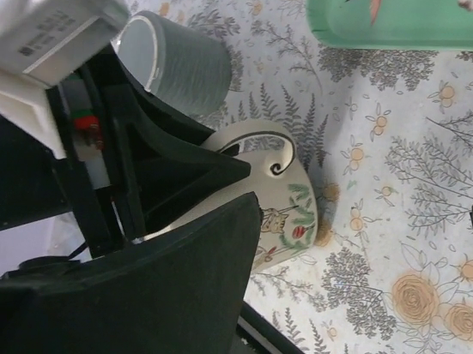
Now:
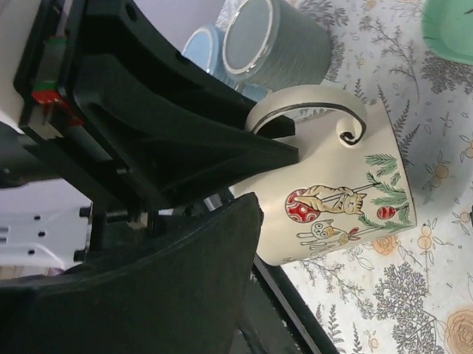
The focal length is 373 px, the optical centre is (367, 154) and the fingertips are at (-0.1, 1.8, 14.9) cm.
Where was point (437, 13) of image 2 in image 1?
[320, 5]
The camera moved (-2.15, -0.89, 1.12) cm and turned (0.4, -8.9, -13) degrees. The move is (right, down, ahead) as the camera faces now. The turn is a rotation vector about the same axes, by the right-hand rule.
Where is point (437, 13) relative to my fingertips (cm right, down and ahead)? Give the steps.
Same point in image 1: (320, 5)
Lens distortion: small
Corrected for the turn = (320, 5) rotated by (-0.4, 8.9, 13) degrees = (412, 8)
Shift in x = 412 - 437 = -25 px
Pixels from centre = 412 - 367 = 45 px
Depth = (focal length × move right - pixels from centre × move ahead) / shift = (373 × (-2.15) - 45 × 1.12) / (-25) = (-801.95 - 50.4) / (-25) = -852.35 / (-25) = 34.1 cm
Right of the camera = (x - centre x) × depth / focal length = (437 - 367) × 34.1 / 373 = 6.4 cm
Down from the camera = (y - centre y) × depth / focal length = (13 - 154) × 34.1 / 373 = -12.9 cm
From the fingertips = (right, down, depth) - fingertips = (6.4, -12.9, 34.1) - (-0.1, 1.8, 14.9) = (6.5, -14.7, 19.2) cm
Between the fingers? no
